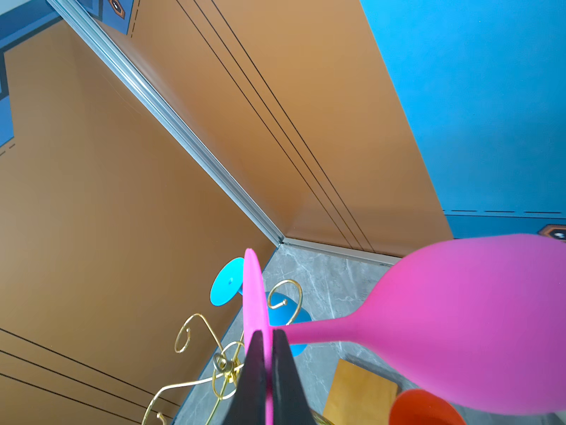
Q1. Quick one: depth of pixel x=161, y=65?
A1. Depth: 57.3 cm.

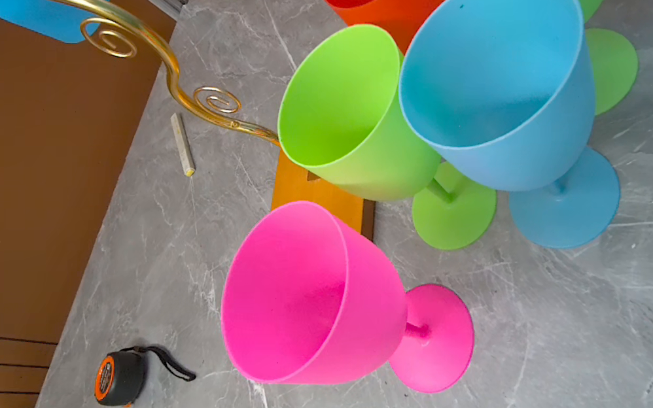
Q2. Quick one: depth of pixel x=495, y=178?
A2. Depth: 20.2 cm.

